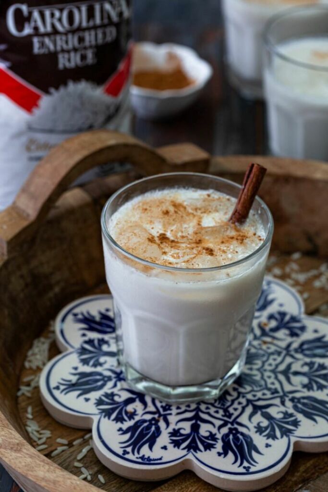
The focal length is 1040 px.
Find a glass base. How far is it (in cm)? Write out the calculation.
Position in the image: (183, 390)
Opposite edges: (132, 387), (232, 382)
Apparent span = sqrt((232 - 132)**2 + (387 - 382)**2) = 100 px
Actual span ~ 5.4 cm
Depth = focal length * actual span / apparent span = 1040 * 5.4 / 100 = 56.2 cm
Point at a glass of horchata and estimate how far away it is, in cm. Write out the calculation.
Position in the image: (184, 281)
Opposite edges: (182, 172), (184, 399)
Apparent span = sqrt((184 - 182)**2 + (399 - 172)**2) = 227 px
Actual span ~ 11.8 cm
Depth = focal length * actual span / apparent span = 1040 * 11.8 / 227 = 54.1 cm
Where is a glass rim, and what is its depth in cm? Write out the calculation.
Position in the image: (185, 269)
Opposite edges: (101, 220), (272, 235)
Apparent span = sqrt((272 - 101)**2 + (235 - 220)**2) = 172 px
Actual span ~ 8.6 cm
Depth = focal length * actual span / apparent span = 1040 * 8.6 / 172 = 52.0 cm
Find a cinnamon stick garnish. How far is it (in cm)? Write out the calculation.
Position in the image: (248, 192)
Opposite edges: (236, 223), (259, 164)
Apparent span = sqrt((259 - 236)**2 + (223 - 164)**2) = 63 px
Actual span ~ 3.4 cm
Depth = focal length * actual span / apparent span = 1040 * 3.4 / 63 = 56.1 cm
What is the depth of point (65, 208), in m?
0.628
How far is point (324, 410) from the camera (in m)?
0.552
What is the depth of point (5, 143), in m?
0.687
